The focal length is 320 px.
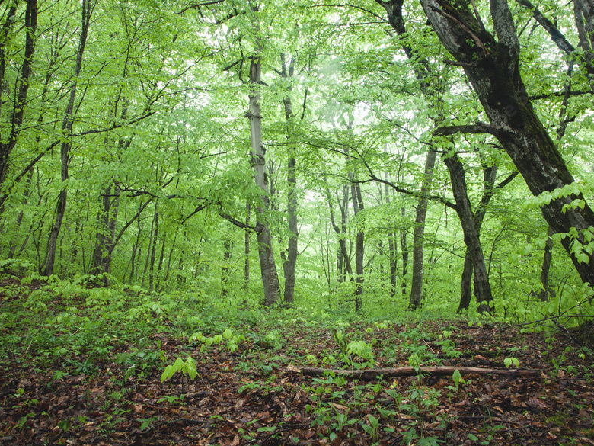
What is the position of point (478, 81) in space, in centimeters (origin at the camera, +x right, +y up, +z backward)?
(236, 184, -406)

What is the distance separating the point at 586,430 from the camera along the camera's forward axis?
2.44 m

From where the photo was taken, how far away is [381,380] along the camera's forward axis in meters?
3.56

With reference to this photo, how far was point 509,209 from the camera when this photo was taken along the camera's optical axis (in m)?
9.06

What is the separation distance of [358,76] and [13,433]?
9434 mm

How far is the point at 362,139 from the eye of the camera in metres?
9.21

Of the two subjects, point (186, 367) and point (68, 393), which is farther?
point (68, 393)

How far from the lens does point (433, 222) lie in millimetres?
13362

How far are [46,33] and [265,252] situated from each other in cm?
930

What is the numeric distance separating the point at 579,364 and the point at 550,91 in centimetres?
553

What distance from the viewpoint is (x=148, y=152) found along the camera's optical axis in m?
8.21

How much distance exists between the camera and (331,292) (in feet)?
53.6

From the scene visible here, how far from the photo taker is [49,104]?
23.9 feet

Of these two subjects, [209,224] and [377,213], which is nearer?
[209,224]

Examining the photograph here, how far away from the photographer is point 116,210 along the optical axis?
424 inches

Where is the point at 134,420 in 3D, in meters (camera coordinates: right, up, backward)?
(-1.53, -1.86, -3.02)

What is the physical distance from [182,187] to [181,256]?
20.1 feet

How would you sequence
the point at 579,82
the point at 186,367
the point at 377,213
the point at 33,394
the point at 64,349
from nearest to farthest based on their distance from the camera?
the point at 186,367 → the point at 33,394 → the point at 64,349 → the point at 579,82 → the point at 377,213

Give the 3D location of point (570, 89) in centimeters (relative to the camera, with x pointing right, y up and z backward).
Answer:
(529, 258, -602)

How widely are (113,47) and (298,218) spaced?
13.5 meters

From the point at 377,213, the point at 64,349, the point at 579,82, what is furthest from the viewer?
the point at 377,213

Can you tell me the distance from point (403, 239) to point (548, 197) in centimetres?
1284
